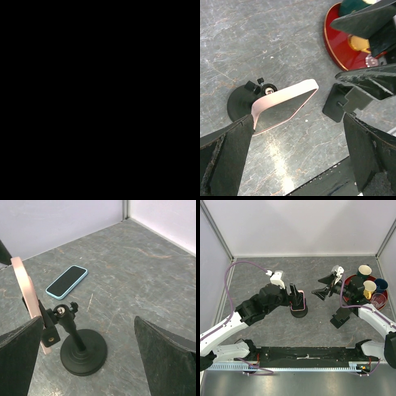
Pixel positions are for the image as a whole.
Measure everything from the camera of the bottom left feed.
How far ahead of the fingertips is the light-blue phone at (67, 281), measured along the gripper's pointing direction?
12.4 in
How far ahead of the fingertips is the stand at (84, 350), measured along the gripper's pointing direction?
2.6 in
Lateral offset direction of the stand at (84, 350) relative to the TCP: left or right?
left
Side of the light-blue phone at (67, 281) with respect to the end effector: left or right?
left
